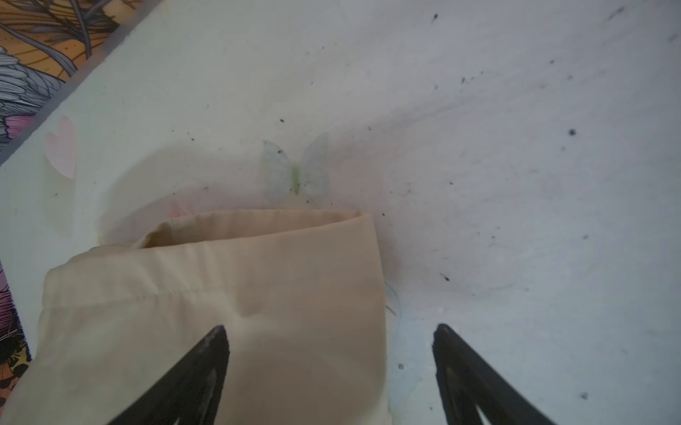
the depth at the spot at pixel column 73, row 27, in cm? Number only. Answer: 18.5
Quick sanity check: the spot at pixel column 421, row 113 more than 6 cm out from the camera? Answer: Yes
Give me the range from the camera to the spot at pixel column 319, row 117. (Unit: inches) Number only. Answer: 4.9
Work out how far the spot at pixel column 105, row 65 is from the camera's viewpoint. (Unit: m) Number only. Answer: 0.179
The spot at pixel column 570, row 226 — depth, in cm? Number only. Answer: 9.4
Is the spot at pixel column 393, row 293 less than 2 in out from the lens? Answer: No
